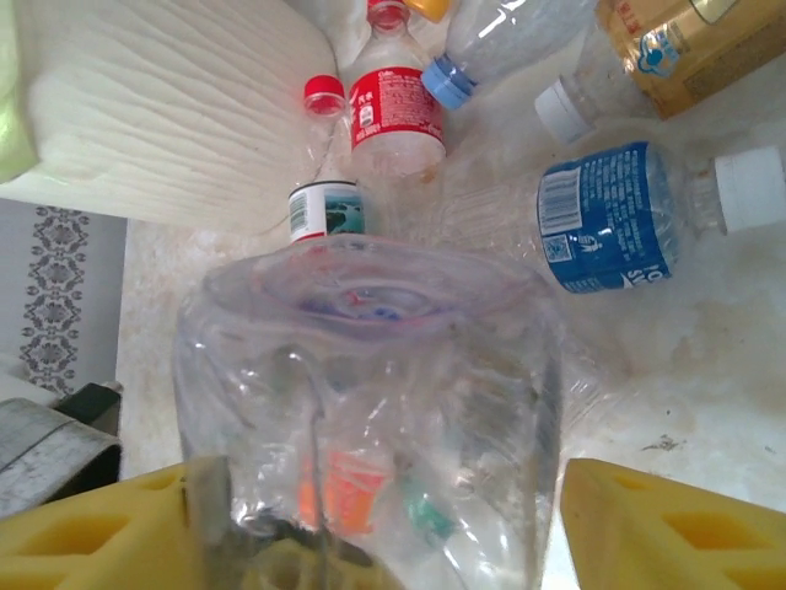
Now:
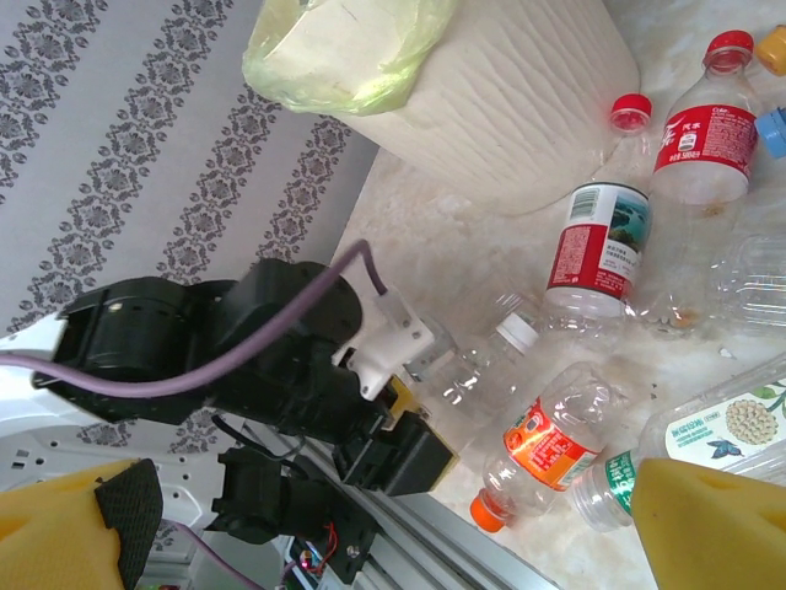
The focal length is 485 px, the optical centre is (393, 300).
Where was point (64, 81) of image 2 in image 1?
out of view
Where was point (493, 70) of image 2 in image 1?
[129, 91]
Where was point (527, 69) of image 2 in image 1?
[176, 79]
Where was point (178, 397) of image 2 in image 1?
moved
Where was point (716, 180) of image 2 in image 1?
[410, 147]
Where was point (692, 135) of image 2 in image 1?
[368, 108]
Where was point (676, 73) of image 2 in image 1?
[361, 39]
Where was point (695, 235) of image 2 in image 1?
[421, 206]
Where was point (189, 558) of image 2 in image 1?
out of view
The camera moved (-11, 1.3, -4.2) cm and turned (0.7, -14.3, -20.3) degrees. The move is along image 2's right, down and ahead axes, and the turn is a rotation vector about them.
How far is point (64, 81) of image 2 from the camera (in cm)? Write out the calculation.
Match in image 1: out of view, so can't triangulate
Estimated depth ~ 64.5 cm
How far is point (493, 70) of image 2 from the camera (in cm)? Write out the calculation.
Match in image 1: (129, 91)
Lens distortion: small
Corrected for the turn = (129, 91) rotated by (-0.7, 14.3, 20.3) degrees = (346, 62)
Shift in x = 346 - 493 = -147 px
Pixels from centre = 346 - 393 = -47 px
Depth = (focal length * move right - pixels from centre * move ahead) / shift = (485 * (-11) - (-47) * (-4.2)) / (-147) = (-5335 - 197.4) / (-147) = -5532.4 / (-147) = 37.6 cm
